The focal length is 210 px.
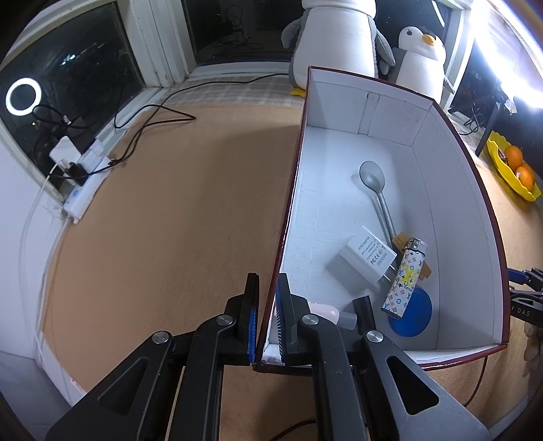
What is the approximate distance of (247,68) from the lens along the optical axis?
414 mm

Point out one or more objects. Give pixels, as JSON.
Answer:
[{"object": "box", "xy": [468, 190]}]

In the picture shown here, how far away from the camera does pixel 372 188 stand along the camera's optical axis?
0.225m

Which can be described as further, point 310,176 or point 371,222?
point 310,176

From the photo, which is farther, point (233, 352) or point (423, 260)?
point (423, 260)

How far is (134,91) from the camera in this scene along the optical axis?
379mm

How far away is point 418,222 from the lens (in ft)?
0.684

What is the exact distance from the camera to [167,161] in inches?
10.98

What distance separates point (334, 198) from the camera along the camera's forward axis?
0.750ft

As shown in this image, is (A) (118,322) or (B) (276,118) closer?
(A) (118,322)

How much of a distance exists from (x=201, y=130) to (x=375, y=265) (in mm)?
318

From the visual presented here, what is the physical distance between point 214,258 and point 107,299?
15.1 cm

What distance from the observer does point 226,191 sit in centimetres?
24.4

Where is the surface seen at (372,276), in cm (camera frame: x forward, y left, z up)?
(16.9, -9.5, -4.7)

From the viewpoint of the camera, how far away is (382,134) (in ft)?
0.890

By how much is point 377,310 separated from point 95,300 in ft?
1.066

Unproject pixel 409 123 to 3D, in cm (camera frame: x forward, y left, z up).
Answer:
(23.6, -21.4, 15.4)

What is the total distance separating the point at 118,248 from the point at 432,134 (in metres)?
0.448
